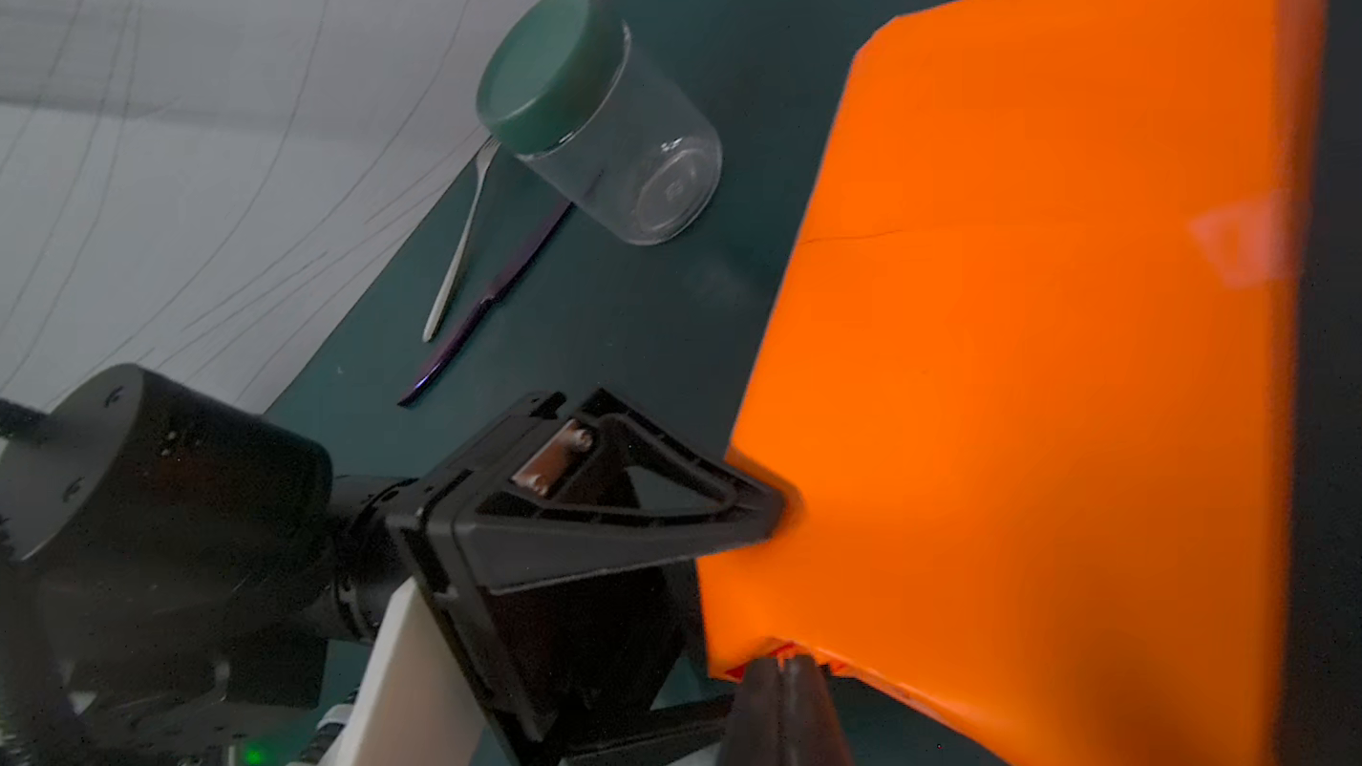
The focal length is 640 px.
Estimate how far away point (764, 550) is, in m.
0.173
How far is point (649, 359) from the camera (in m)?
0.351
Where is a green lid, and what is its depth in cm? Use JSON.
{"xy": [548, 72], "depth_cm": 29.8}
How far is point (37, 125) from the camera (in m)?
0.454
